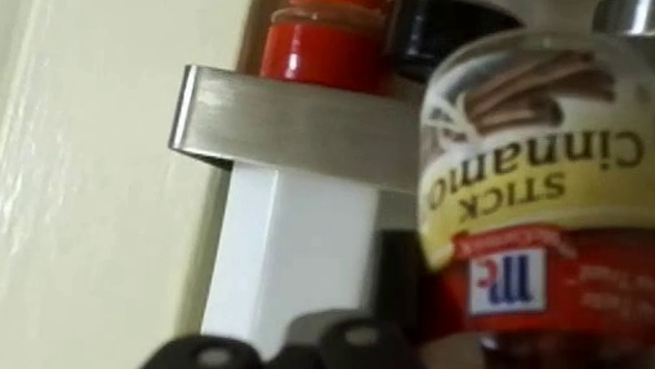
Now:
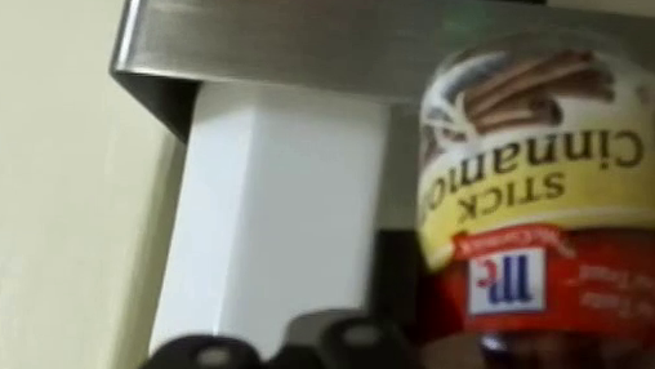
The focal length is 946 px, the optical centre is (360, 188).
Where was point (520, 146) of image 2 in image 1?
moved
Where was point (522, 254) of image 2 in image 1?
moved
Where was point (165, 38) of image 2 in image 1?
[209, 126]
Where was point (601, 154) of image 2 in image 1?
moved
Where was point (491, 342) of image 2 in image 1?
moved
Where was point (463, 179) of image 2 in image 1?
moved
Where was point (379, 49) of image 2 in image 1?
[372, 146]
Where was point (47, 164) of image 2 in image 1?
[118, 200]
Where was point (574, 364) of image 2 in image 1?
moved
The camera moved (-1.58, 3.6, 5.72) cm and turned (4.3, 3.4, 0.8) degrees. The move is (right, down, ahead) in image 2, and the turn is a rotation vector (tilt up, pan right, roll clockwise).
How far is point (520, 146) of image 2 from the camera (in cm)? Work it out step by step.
Match in image 1: it moved, so can't triangulate
Depth by eye ~ 14.7 cm
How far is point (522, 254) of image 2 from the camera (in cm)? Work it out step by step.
Match in image 1: it moved, so can't triangulate
Depth by eye ~ 14.2 cm
